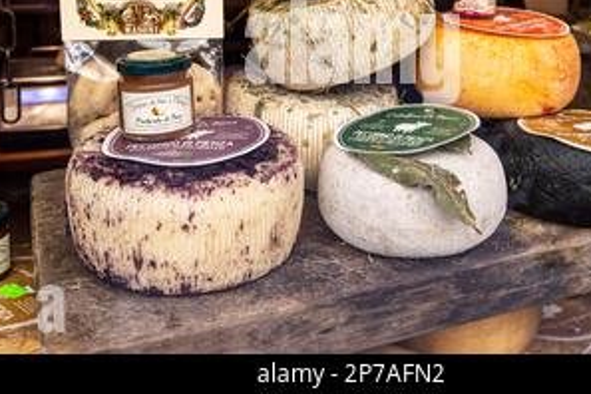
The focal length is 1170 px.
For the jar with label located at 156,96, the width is five centimetres.
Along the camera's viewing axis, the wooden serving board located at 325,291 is eighty-seven centimetres out.
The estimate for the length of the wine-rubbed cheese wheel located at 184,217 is seventeen centimetres.
